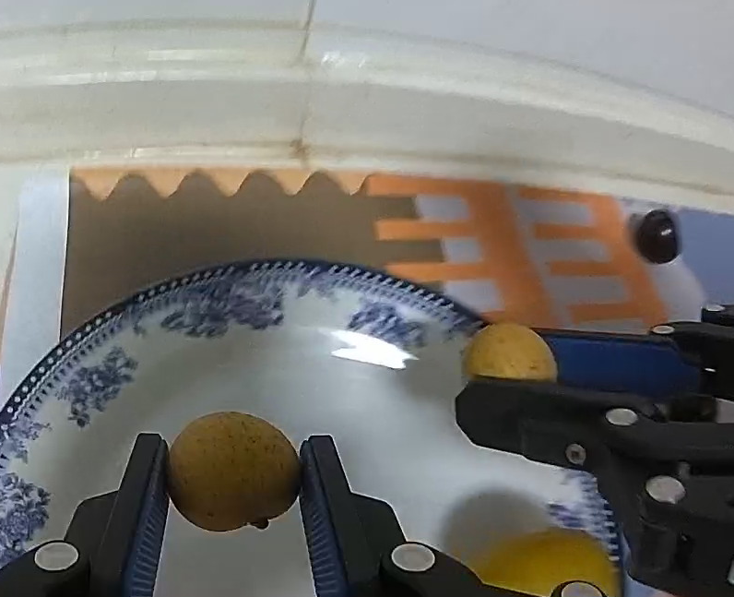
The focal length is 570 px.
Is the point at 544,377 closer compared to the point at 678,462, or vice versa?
the point at 678,462

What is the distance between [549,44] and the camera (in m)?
0.275

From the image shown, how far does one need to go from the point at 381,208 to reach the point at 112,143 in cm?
12.7

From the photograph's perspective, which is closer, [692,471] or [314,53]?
[692,471]

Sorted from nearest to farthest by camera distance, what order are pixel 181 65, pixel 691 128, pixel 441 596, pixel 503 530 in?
pixel 441 596 < pixel 503 530 < pixel 181 65 < pixel 691 128

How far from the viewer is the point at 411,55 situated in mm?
261

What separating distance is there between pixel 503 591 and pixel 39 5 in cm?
25.0

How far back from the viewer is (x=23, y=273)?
190mm

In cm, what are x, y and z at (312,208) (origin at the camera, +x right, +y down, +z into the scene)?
(-2.3, -3.9, 24.3)

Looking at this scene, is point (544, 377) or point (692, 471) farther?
point (544, 377)

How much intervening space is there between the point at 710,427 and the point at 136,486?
4.35 inches

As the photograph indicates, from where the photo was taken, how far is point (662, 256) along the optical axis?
0.298 metres

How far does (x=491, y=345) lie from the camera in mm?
148

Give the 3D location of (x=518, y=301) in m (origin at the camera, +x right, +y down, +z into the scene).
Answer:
(0.070, 0.001, 0.253)

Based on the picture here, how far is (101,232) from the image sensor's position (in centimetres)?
20.7

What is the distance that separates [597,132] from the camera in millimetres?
316

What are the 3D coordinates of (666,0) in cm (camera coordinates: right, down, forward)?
(18.2, -16.5, 26.1)

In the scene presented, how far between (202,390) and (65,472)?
5.2cm

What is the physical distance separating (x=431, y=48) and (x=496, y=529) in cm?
21.5

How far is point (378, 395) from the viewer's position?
7.79 inches

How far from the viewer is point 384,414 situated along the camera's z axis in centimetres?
19.5

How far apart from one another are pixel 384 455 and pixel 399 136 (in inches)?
6.47

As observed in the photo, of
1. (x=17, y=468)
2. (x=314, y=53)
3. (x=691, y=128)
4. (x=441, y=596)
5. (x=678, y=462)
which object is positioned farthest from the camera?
(x=691, y=128)
